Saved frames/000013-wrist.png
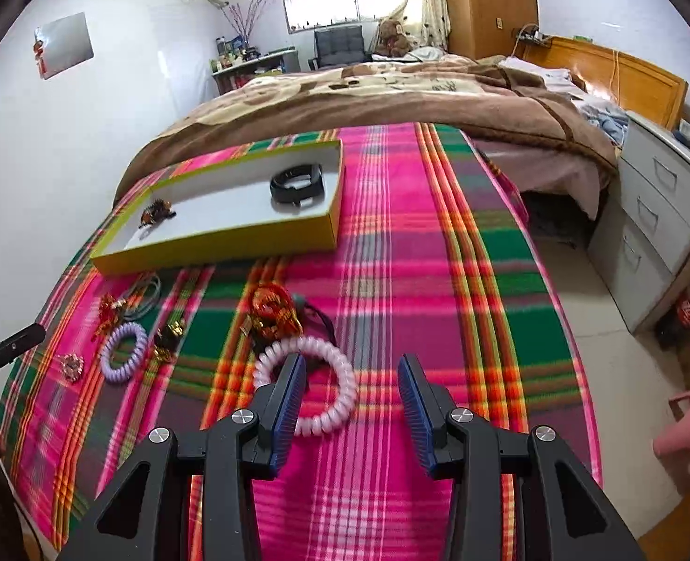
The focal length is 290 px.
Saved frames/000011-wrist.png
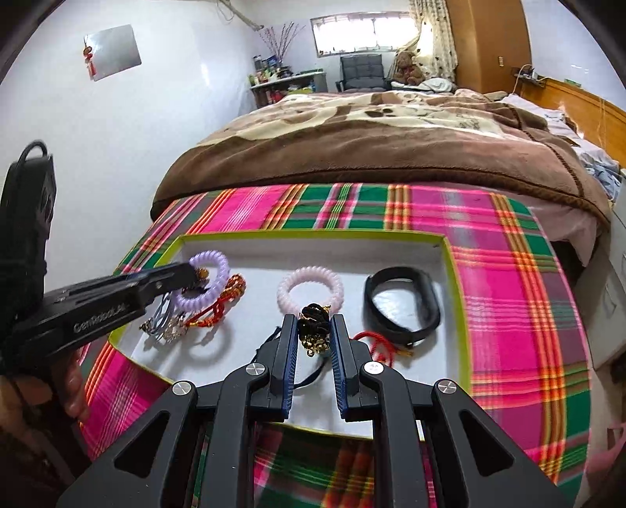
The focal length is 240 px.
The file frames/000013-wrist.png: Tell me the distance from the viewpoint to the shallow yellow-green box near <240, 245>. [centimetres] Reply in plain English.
The z-distance from the camera to the shallow yellow-green box near <240, 245> is 20.7 centimetres.

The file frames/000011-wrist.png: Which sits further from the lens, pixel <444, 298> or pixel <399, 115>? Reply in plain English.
Measured from the camera, the farther of pixel <399, 115> and pixel <444, 298> is pixel <399, 115>.

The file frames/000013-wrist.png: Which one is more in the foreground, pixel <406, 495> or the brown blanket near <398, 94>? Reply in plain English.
Weighing pixel <406, 495> against the brown blanket near <398, 94> for camera distance, the nearer is pixel <406, 495>.

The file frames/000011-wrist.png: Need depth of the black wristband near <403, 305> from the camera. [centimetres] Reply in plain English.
The range from the camera to the black wristband near <403, 305> is 17.4 centimetres.

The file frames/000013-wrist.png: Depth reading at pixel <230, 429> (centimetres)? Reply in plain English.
Pixel <230, 429> is at a depth of 7.0 centimetres.

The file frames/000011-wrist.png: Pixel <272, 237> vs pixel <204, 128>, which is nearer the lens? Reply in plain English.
The nearer to the camera, of pixel <272, 237> and pixel <204, 128>, is pixel <272, 237>.

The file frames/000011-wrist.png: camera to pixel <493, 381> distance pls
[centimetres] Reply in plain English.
The image puts pixel <493, 381> at a depth of 11.3 centimetres.

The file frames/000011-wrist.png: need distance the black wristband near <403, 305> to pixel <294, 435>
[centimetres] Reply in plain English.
In the real scene, the black wristband near <403, 305> and pixel <294, 435> are separated by 12.2 centimetres, point to point.

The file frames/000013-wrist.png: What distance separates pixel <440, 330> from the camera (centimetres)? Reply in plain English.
The estimated depth of pixel <440, 330> from the camera is 15.4 centimetres.

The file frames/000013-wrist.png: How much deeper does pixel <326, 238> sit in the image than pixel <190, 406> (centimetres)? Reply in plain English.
The depth gap between pixel <190, 406> and the farther pixel <326, 238> is 6.0 centimetres.

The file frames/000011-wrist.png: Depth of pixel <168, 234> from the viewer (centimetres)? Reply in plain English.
In camera coordinates, pixel <168, 234> has a depth of 33.1 centimetres.

